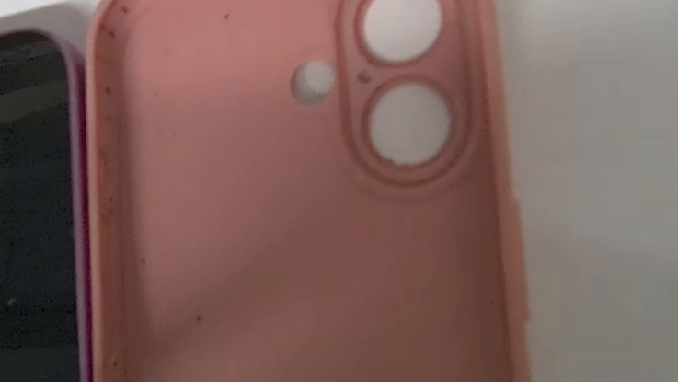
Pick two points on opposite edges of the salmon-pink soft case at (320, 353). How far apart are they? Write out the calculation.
Actual size ≈ 7.5 cm
Edges: (94, 366), (523, 343)
Apparent size = √((523 - 94)² + (366 - 343)²) = 430 px
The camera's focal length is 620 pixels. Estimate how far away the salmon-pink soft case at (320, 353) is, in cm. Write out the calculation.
Depth = focal length · actual size / apparent size = 620 · 7.5 / 430 = 10.8 cm
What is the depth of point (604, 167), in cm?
10.2
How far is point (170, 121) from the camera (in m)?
0.120
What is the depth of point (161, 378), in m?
0.116
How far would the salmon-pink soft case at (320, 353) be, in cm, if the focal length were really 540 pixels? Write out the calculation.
Depth = focal length · actual size / apparent size = 540 · 7.5 / 430 = 9.4 cm
